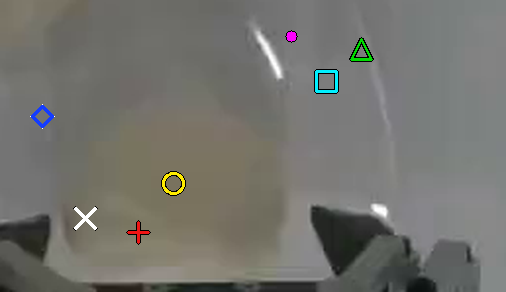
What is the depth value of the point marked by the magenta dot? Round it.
25cm

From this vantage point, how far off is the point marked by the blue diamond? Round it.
23cm

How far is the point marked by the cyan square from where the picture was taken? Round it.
26cm

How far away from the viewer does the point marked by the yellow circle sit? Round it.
25cm

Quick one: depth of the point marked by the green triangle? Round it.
27cm

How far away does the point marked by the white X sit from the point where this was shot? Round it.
23cm

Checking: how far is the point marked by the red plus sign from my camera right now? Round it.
24cm

